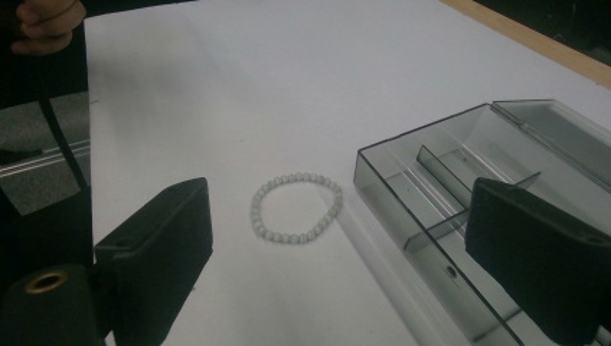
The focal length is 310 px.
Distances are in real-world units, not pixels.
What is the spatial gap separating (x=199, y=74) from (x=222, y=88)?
0.041m

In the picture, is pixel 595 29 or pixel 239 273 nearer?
pixel 239 273

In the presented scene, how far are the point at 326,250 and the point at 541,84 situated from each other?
1.038ft

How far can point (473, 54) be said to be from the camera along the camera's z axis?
1.260 feet

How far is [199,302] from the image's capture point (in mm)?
186

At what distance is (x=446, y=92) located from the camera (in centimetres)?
33.1

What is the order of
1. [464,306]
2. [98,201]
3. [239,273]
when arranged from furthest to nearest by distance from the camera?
[98,201] → [239,273] → [464,306]

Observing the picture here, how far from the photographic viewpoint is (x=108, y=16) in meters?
0.437

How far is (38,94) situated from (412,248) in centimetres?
47.3

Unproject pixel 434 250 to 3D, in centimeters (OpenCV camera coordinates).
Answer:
(6.9, 4.2, 16.7)

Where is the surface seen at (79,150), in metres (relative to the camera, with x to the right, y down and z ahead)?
(-0.898, -0.088, 1.240)

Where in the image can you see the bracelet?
[294, 206]

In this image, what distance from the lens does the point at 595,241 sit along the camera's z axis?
61mm

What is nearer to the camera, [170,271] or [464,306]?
[170,271]

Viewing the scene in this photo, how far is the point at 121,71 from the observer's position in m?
0.347

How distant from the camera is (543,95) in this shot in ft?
1.078

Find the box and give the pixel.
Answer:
[463, 209]

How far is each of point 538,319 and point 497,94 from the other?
0.319m

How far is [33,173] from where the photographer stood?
119.8 centimetres
